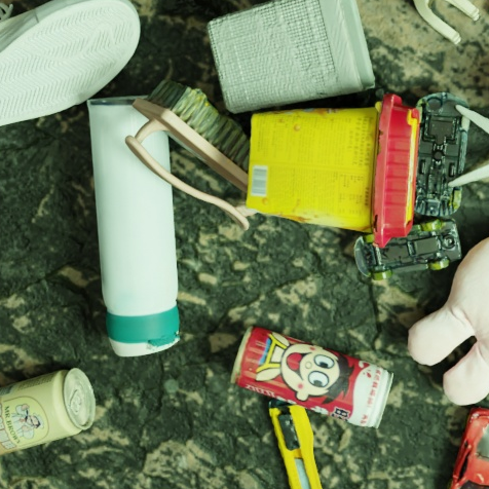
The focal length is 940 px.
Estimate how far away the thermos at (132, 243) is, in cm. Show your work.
Edges: (125, 97), (145, 355)
True size across the line of sight ≈ 22.4 cm
Size in the image = √((145 - 125)² + (355 - 97)²) = 259 px
Distance = focal length · true size / size in the image = 940 · 22.4 / 259 = 81.3 cm
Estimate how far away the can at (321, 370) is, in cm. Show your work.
Edges: (237, 354), (386, 402)
True size across the line of sight ≈ 13.6 cm
Size in the image = √((386 - 237)² + (402 - 354)²) = 157 px
Distance = focal length · true size / size in the image = 940 · 13.6 / 157 = 81.4 cm
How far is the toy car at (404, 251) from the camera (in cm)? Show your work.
Edges: (355, 261), (459, 240)
True size across the line of sight ≈ 9.1 cm
Size in the image = √((459 - 355)² + (261 - 240)²) = 106 px
Distance = focal length · true size / size in the image = 940 · 9.1 / 106 = 80.7 cm
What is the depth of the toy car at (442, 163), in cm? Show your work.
Edges: (445, 92), (441, 218)
True size across the line of sight ≈ 10.7 cm
Size in the image = √((445 - 441)² + (218 - 92)²) = 126 px
Distance = focal length · true size / size in the image = 940 · 10.7 / 126 = 79.8 cm
